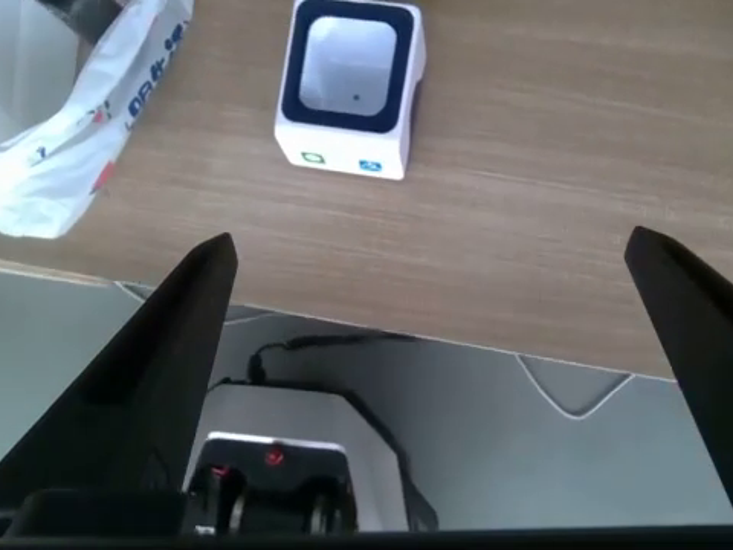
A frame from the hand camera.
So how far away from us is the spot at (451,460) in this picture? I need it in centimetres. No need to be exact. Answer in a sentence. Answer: Looking through the camera, the spot at (451,460) is about 102 centimeters away.
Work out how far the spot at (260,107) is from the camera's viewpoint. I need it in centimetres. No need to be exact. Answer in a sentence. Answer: The camera sees the spot at (260,107) at a depth of 43 centimeters.
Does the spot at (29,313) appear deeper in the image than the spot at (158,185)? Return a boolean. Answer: True
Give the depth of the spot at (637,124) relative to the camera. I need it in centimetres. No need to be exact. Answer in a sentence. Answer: From the viewpoint of this photo, the spot at (637,124) is 39 centimeters away.
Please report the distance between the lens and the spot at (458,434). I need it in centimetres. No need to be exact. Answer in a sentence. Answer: The spot at (458,434) is at a depth of 103 centimeters.
